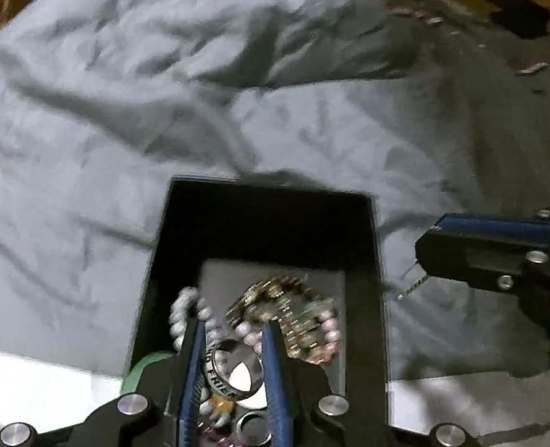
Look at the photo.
depth at the black open box at (177, 229) (cm) = 22
depth reading for the surface at (42, 299) (cm) = 20
real distance the surface at (549, 295) to the surface at (42, 299) (cm) = 25
the surface at (169, 70) depth from viewpoint (cm) = 33
the surface at (50, 169) distance to camera (cm) = 25
the surface at (119, 162) camera distance (cm) = 28
the surface at (13, 3) z-depth (cm) = 143
Distance (the surface at (435, 348), the black open box at (177, 229)) (cm) = 18
